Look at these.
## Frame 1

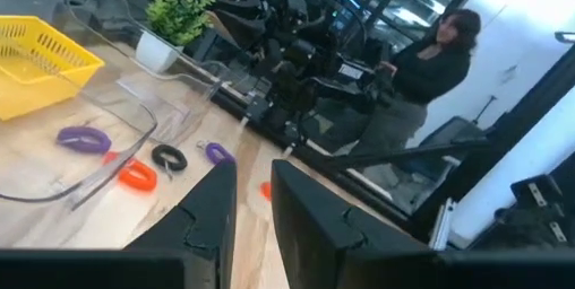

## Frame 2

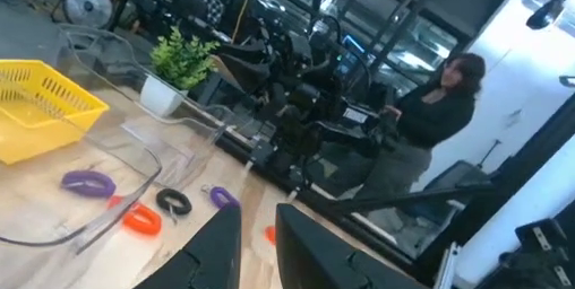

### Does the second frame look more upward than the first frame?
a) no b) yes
b) yes

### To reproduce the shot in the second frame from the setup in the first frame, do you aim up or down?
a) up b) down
a) up

